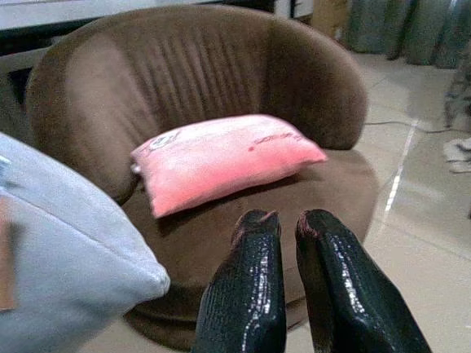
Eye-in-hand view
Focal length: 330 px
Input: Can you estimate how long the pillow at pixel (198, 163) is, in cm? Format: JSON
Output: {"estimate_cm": 36.0}
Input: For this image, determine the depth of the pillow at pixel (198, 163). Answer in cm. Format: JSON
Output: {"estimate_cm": 67.5}
